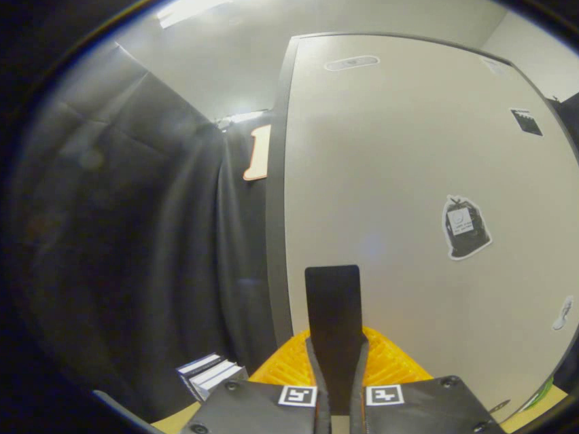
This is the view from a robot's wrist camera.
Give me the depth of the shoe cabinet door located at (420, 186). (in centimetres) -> 14.1
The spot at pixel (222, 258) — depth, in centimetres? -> 82.4
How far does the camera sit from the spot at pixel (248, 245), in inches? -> 31.6
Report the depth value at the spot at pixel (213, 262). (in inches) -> 32.5
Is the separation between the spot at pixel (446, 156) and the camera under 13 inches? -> yes
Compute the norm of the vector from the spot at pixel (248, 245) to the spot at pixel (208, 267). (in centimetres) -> 19.4
